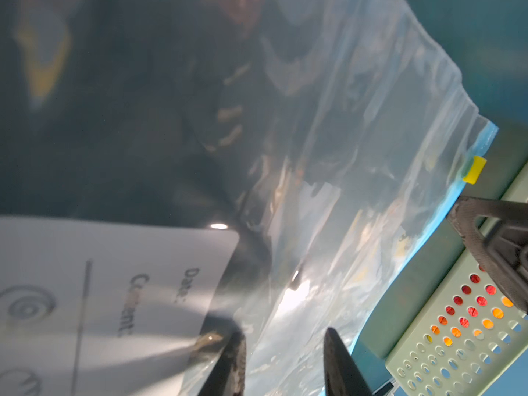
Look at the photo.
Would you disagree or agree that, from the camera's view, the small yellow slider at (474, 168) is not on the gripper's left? Agree.
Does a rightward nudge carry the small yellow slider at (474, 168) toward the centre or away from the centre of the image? Away from the centre.
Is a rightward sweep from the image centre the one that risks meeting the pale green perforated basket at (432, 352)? Yes.
